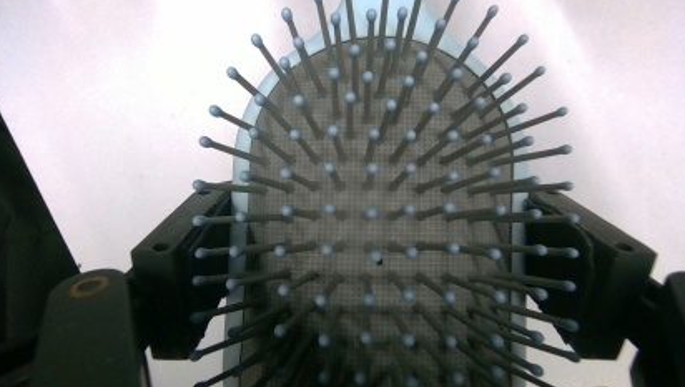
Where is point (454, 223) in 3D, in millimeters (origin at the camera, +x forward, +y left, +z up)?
(93, -29, -8)

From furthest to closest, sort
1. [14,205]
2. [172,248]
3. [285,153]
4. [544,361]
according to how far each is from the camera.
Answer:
[14,205]
[544,361]
[285,153]
[172,248]

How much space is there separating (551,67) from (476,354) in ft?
0.418

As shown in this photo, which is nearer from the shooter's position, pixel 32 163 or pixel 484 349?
pixel 484 349

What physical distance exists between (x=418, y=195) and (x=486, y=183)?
0.018 m

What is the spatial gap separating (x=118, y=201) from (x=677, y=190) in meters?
0.239

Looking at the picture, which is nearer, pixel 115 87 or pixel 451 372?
pixel 451 372

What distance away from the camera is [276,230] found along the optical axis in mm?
93

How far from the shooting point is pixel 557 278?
3.20 inches

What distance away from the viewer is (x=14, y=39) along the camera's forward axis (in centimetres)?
16.1

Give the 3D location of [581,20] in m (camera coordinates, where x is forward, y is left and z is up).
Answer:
(0.150, -0.100, 0.073)

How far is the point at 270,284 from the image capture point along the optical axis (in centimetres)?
9.1

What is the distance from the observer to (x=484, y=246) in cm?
9.0

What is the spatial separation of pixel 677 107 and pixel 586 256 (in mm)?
126

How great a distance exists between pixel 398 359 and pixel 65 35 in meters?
0.191

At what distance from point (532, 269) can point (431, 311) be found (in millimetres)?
27

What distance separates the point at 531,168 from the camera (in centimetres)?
15.1

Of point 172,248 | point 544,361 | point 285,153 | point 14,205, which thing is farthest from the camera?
point 14,205

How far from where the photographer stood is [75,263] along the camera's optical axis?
16.2cm

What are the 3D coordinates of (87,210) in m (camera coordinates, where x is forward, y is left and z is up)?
(0.161, 0.114, -0.007)

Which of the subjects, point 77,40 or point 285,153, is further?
point 77,40

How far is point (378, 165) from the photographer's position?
0.310ft

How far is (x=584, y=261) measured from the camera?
0.242 ft
